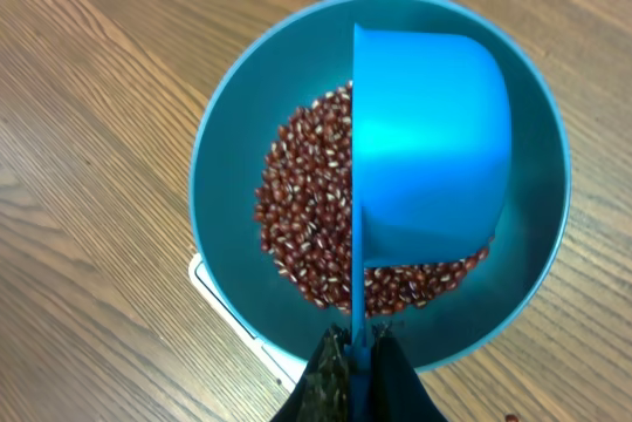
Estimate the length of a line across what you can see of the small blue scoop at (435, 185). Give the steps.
True size: about 4.3 cm
Edge pixels: (352, 185), (506, 185)
Size in pixels = 506 - 352 = 154 px
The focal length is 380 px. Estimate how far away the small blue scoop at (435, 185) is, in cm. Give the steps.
Depth = focal length * true size / size in pixels = 380 * 4.3 / 154 = 10.6 cm
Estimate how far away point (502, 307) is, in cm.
15.7
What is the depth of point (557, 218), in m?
0.148
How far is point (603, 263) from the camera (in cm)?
23.5
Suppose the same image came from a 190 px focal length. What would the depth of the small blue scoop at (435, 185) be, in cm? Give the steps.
Depth = focal length * true size / size in pixels = 190 * 4.3 / 154 = 5.3 cm
